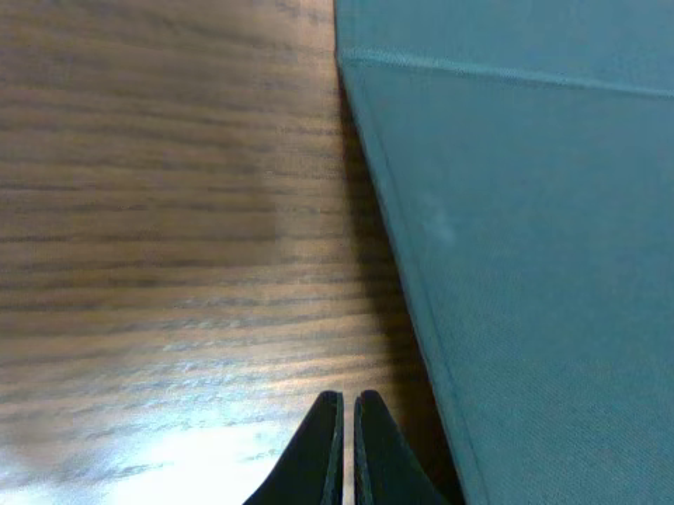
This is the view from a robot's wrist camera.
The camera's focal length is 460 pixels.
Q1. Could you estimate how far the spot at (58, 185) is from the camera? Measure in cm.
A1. Looks like 11.2 centimeters.

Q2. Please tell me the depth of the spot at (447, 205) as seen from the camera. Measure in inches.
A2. Estimated at 5.2 inches.

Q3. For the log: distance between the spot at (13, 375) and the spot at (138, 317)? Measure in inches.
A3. It's about 1.2 inches.

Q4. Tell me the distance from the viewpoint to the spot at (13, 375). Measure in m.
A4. The camera is 0.110 meters from the spot at (13, 375).

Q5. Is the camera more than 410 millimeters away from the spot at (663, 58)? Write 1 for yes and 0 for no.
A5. 0

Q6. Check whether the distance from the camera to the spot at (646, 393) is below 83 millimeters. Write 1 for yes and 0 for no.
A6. 0

